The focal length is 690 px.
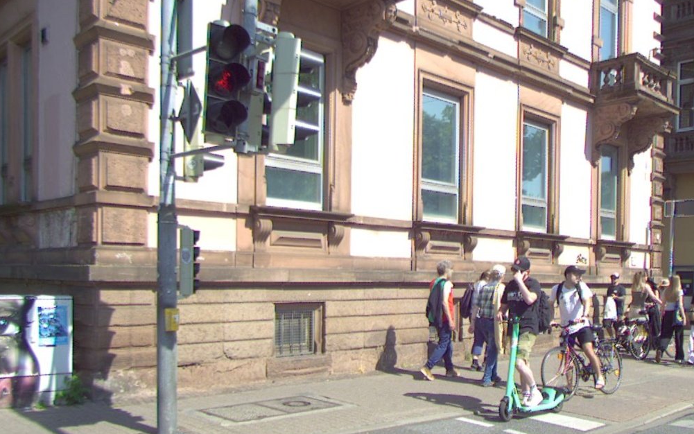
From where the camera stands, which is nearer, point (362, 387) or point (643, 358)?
point (362, 387)

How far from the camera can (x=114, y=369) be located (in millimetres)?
7960

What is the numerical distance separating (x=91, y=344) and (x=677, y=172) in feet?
65.7

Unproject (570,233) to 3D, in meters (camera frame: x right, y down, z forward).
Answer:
(4.96, 0.34, 15.03)

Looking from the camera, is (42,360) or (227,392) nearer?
(42,360)

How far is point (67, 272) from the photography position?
823 centimetres

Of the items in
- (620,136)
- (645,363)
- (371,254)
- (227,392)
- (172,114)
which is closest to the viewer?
(172,114)

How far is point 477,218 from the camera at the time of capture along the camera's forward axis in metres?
12.8

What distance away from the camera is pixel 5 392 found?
7354 mm

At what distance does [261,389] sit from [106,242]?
8.43ft

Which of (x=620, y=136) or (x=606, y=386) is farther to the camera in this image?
(x=620, y=136)

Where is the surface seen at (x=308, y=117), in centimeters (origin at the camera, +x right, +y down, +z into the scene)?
(-29, -75, 560)

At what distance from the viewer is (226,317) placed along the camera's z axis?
8.97 m

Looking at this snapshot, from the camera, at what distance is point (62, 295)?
860 cm

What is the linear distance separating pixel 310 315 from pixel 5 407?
422 centimetres

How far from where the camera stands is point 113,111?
8192 mm

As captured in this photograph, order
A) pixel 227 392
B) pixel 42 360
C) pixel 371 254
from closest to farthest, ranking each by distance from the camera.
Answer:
pixel 42 360, pixel 227 392, pixel 371 254

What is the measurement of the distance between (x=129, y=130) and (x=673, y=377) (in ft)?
28.5

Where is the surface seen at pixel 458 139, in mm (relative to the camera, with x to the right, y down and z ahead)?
(2068, -1354, 12744)

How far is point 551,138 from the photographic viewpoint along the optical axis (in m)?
14.8

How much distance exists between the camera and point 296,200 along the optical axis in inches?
400

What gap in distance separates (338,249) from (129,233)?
3281 mm

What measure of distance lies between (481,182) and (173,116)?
7.63m
